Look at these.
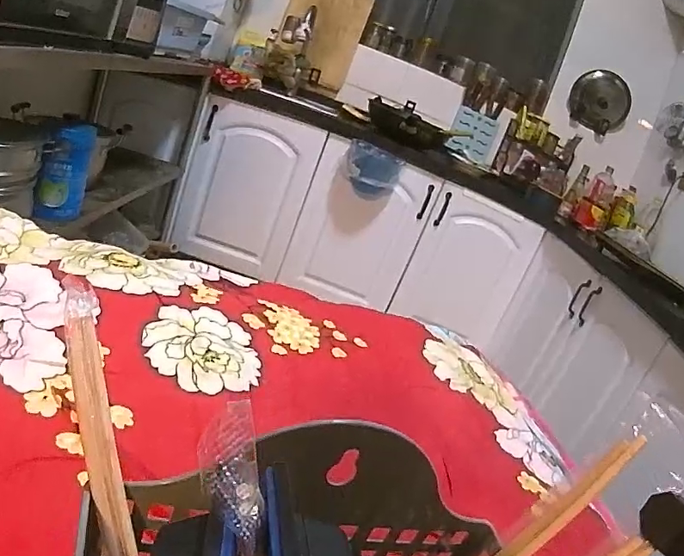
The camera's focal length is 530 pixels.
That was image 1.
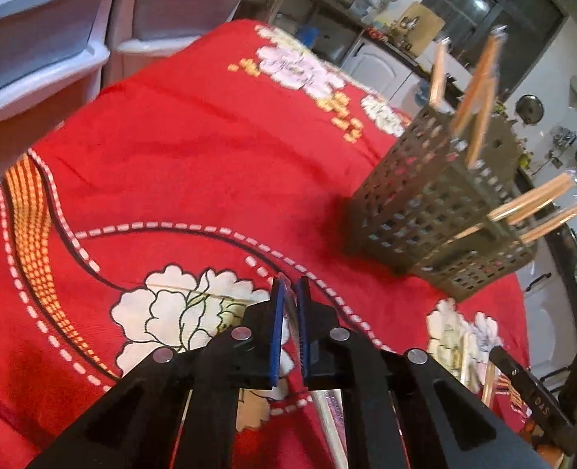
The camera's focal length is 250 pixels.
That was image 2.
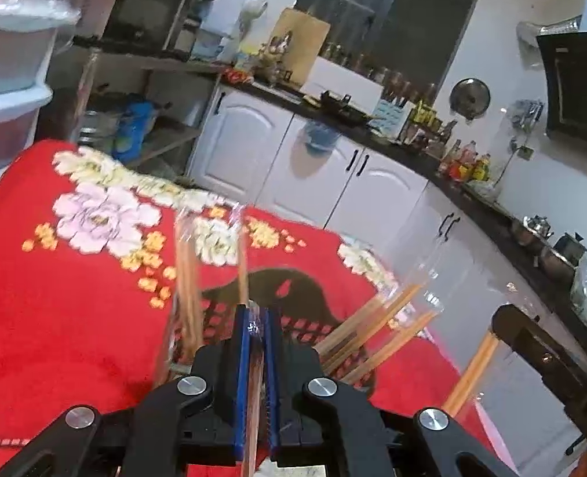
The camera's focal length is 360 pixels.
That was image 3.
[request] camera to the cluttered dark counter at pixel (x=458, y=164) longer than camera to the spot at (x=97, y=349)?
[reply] yes
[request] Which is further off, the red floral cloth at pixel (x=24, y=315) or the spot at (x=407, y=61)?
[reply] spot at (x=407, y=61)
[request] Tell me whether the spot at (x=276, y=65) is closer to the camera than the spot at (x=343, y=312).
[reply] no
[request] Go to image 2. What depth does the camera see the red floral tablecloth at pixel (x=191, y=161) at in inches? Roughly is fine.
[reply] 7
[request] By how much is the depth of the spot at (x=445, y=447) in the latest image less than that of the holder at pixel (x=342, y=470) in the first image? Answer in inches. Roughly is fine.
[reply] 5
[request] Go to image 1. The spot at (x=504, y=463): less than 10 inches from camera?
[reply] no
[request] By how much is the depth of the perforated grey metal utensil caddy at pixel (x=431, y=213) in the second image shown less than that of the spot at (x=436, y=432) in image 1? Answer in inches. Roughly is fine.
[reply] 13
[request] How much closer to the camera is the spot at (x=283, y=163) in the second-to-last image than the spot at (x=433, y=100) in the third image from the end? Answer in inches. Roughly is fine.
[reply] 76
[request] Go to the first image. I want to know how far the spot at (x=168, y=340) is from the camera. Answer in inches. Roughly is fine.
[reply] 17
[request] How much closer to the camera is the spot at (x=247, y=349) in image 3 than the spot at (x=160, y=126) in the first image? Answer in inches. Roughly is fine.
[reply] 61
